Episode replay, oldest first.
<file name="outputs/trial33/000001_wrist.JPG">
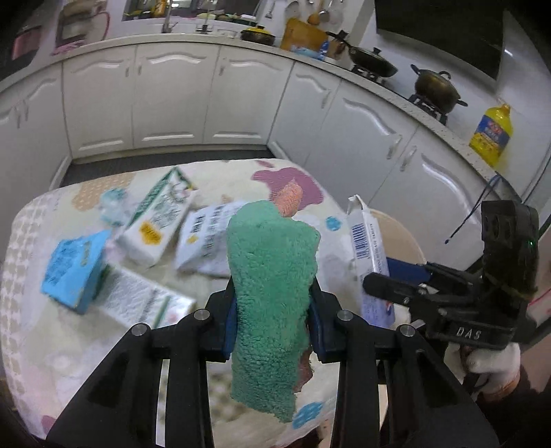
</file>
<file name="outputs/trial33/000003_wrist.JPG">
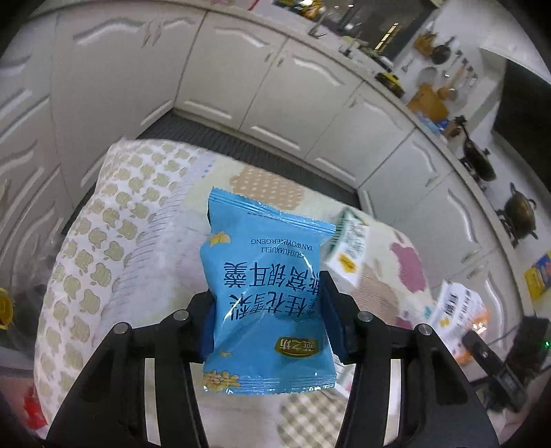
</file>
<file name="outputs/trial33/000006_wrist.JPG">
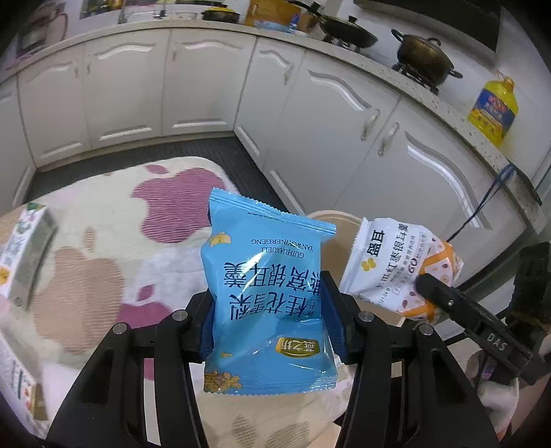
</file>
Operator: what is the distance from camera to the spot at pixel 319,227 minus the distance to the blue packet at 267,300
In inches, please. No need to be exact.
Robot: 1 inch
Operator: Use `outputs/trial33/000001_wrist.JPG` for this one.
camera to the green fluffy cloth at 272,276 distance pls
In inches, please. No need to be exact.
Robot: 4 inches
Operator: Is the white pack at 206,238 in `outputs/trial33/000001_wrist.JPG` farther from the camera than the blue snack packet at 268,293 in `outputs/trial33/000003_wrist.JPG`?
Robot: yes
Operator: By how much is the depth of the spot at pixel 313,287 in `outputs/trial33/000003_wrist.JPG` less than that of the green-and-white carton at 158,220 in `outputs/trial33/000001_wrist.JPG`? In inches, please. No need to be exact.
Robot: 4 inches
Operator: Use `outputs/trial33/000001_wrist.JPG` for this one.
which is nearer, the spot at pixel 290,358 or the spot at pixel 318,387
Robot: the spot at pixel 290,358
